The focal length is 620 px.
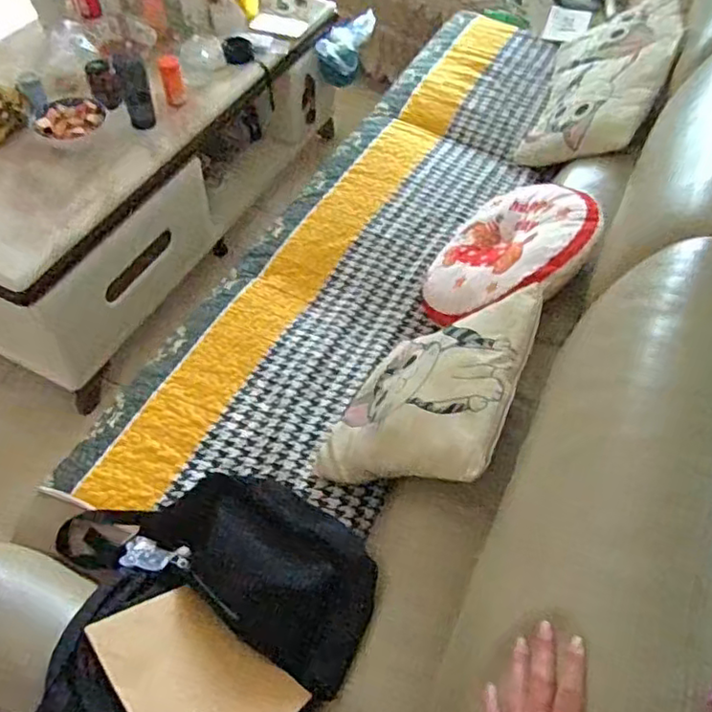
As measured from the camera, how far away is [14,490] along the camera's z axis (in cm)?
152.8

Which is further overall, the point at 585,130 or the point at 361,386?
the point at 585,130

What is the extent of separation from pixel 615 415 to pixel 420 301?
624 millimetres

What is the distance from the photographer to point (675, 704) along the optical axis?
19.20 inches

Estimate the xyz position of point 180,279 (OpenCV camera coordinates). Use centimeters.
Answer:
(-45.4, -19.7, 158.2)

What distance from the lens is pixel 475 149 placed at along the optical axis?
1.533 meters

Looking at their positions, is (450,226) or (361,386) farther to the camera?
(450,226)

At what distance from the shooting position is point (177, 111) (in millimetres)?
1436

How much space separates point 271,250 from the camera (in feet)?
4.410

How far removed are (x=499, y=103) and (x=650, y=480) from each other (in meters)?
1.236

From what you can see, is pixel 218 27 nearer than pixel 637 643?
No

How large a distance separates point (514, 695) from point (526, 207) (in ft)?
2.979

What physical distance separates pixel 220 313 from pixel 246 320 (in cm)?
5.6

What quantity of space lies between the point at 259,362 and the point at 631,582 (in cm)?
76.1

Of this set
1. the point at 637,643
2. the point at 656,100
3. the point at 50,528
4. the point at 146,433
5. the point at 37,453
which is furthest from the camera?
the point at 37,453

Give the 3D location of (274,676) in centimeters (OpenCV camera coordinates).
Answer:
(-10.8, 41.8, 80.2)

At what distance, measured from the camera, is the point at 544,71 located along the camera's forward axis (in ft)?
5.344

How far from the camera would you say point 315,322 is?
4.052 feet

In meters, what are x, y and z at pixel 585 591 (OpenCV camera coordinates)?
(0.213, 0.220, 0.578)

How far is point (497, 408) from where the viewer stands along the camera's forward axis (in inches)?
34.45

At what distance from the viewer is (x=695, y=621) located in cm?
53.0

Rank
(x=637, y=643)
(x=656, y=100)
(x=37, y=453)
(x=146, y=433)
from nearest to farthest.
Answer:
(x=637, y=643)
(x=146, y=433)
(x=656, y=100)
(x=37, y=453)

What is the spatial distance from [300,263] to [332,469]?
481 millimetres
